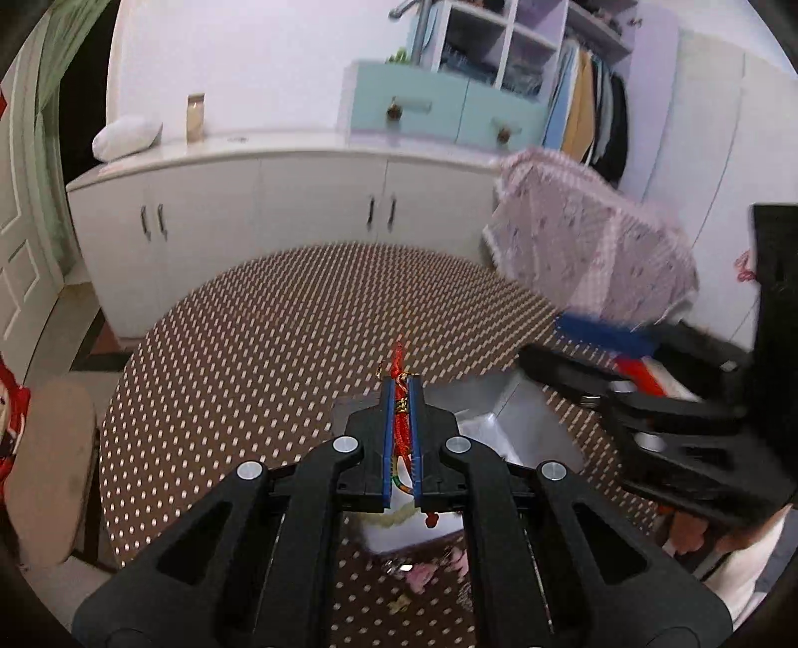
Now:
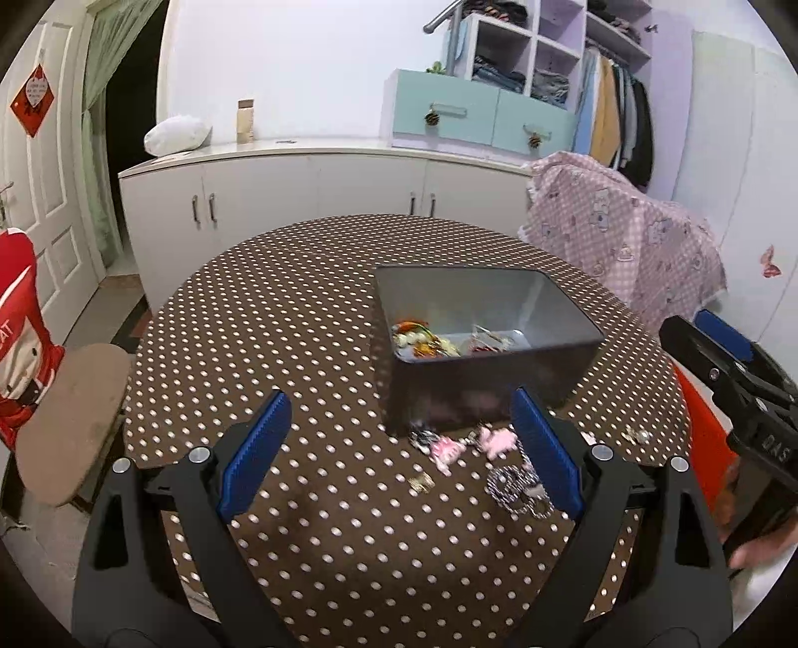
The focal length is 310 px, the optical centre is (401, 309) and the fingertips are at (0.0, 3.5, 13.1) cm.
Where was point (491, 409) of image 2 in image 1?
[459, 534]
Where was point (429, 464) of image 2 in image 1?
[405, 587]
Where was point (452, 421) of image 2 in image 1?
[424, 549]
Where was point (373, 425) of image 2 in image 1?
[349, 555]
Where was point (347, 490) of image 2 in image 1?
[335, 615]
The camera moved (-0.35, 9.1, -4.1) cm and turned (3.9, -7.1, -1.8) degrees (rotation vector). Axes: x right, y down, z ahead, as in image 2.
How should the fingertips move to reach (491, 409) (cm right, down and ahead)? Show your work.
Match in image 1: (459, 534)
Lens distortion: too large to triangulate
Depth by eye ~ 17.6 cm
Right of the camera ~ 5.5 cm
Down from the camera ~ 6.1 cm
Offset = (right, down, depth) - fingertips = (5.5, 6.1, 17.6) - (0.0, 3.5, 13.1) = (5.5, 2.6, 4.5) cm
Between the fingers? no
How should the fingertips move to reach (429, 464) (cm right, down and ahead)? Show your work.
Match in image 1: (405, 587)
Lens distortion: too large to triangulate
Depth by eye ~ 16.1 cm
Right of the camera ~ 1.6 cm
Down from the camera ~ 8.9 cm
Offset = (right, down, depth) - fingertips = (1.6, 8.9, 16.1) - (0.0, 3.5, 13.1) = (1.6, 5.4, 3.0) cm
Between the fingers? no
